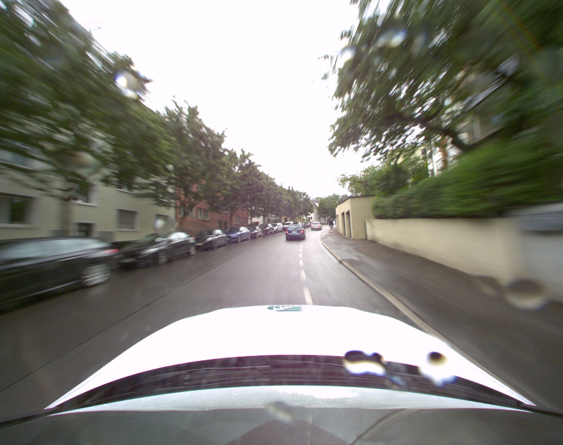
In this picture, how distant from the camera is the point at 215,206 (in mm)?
24851

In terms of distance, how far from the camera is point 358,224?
1637 cm

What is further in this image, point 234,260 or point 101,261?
point 234,260

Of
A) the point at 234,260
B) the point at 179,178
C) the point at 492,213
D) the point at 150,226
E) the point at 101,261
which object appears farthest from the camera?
the point at 150,226

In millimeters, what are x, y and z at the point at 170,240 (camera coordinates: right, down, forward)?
(-5129, 826, 10084)

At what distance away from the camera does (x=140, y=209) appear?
56.1 ft

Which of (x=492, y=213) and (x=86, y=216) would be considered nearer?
(x=492, y=213)

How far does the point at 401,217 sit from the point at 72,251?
1124 cm

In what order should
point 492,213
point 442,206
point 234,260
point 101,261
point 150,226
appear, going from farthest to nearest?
1. point 150,226
2. point 234,260
3. point 101,261
4. point 442,206
5. point 492,213

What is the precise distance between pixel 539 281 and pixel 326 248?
911 cm

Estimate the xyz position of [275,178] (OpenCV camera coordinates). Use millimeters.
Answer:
(-1040, -7954, 40205)

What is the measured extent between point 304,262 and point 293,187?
162 ft

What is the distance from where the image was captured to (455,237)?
5.69m

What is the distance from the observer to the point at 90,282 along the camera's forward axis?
6041 mm

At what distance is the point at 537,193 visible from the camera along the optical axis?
3847 mm

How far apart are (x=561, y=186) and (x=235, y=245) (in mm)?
15076

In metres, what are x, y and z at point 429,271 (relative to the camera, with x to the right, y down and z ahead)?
(3.87, 1.26, 5.67)

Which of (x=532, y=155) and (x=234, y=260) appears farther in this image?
(x=234, y=260)

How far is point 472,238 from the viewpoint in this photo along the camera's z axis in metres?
5.09

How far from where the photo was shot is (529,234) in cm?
384

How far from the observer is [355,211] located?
16436 mm

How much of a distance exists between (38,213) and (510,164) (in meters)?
17.5

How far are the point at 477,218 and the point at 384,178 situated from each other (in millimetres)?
6717
